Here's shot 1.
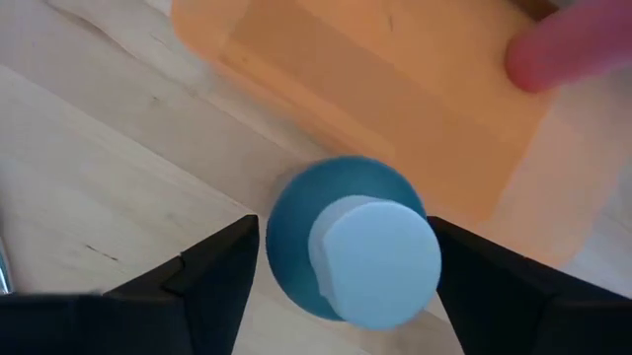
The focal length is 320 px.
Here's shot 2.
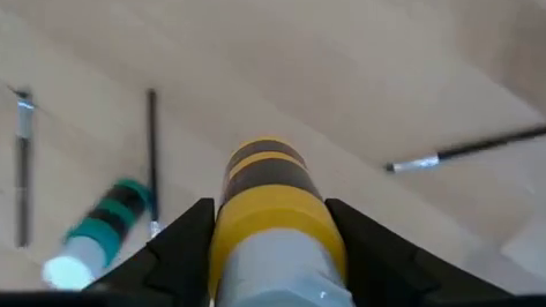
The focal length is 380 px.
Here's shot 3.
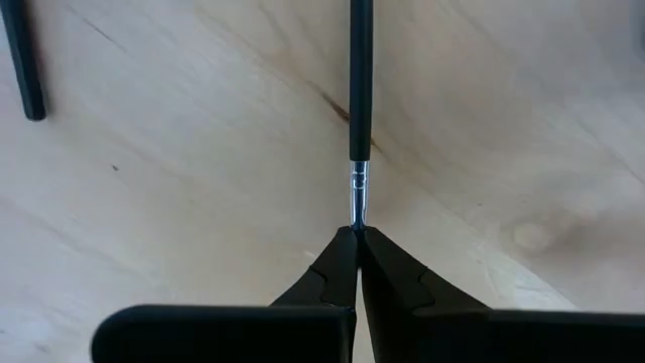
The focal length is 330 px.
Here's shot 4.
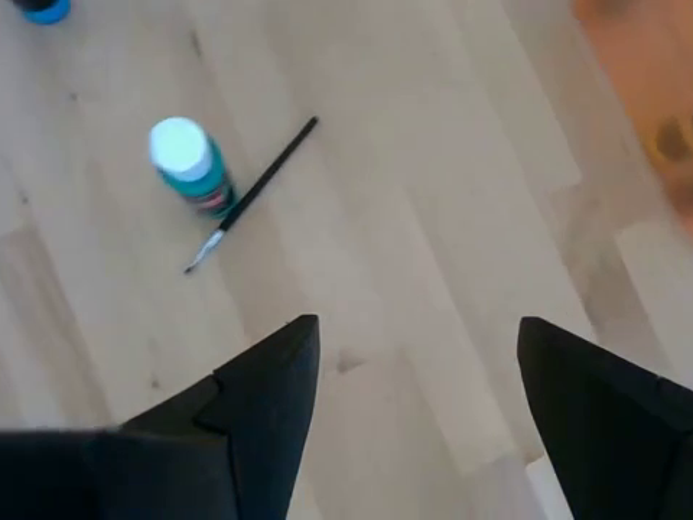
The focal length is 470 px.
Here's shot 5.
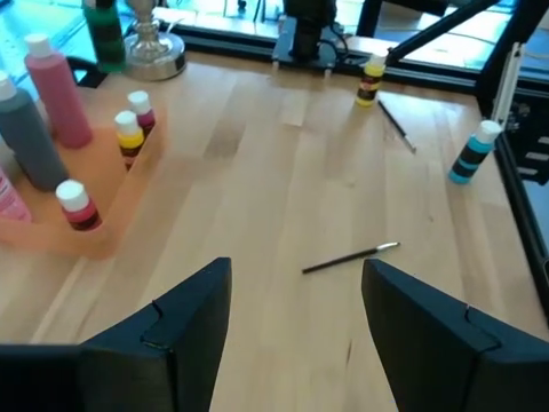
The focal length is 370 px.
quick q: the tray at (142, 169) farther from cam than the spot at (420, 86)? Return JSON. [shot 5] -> {"estimate": false}
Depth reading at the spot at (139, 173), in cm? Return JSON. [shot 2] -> {"estimate_cm": 28.3}
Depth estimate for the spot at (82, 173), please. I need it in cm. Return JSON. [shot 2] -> {"estimate_cm": 28.3}
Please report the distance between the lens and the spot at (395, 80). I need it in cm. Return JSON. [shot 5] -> {"estimate_cm": 75.5}
